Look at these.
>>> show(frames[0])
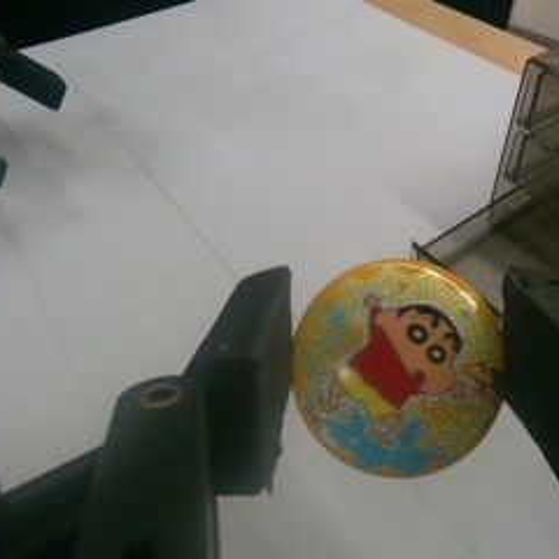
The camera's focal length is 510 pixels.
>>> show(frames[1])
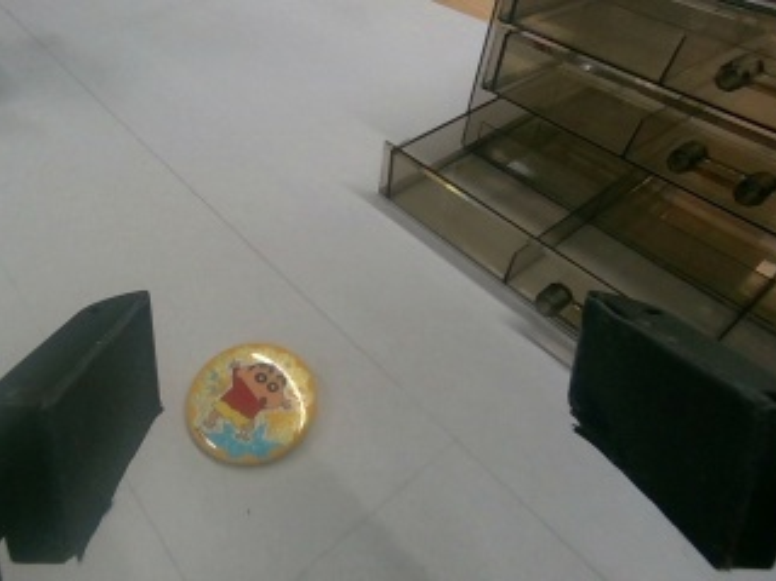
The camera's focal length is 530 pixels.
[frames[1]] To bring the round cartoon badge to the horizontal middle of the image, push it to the right.
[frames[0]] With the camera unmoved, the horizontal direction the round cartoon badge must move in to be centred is left.
